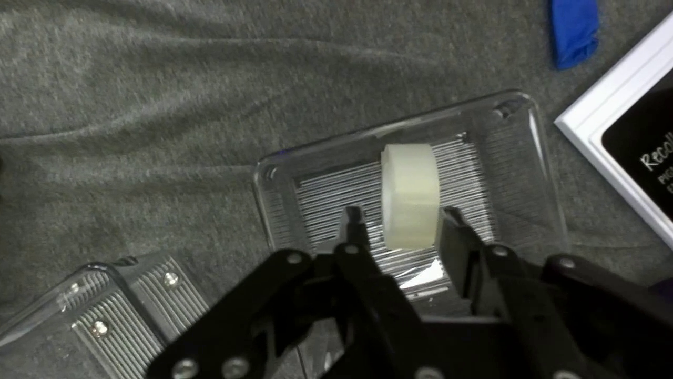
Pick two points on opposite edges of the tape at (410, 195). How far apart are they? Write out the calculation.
Actual size ≈ 5.2 cm
Edges: (410, 143), (410, 249)
Size in the image = 249 − 143 = 106 px
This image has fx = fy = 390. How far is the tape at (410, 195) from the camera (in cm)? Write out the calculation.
Depth = focal length × actual size ÷ size in the image = 390 × 5.2 ÷ 106 = 19.1 cm
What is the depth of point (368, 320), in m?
0.088
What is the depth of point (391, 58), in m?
0.221
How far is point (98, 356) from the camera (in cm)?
23.6
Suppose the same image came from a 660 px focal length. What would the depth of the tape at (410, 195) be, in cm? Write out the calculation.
Depth = focal length × actual size ÷ size in the image = 660 × 5.2 ÷ 106 = 32.4 cm
